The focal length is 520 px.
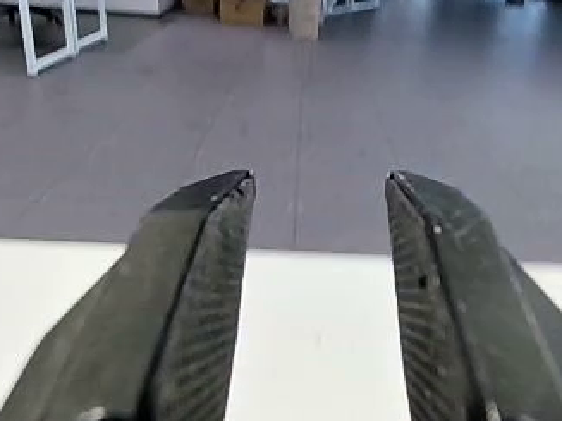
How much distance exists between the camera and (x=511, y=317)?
6.0 centimetres

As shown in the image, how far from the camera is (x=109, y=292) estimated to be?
66mm

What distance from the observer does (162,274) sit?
6.7cm

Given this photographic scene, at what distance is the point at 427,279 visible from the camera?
69 millimetres

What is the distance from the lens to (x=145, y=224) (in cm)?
7.5

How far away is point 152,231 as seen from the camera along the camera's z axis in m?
0.074

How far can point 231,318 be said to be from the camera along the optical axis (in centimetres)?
8.2

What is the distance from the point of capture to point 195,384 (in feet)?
0.219

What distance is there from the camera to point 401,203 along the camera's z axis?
0.275 feet
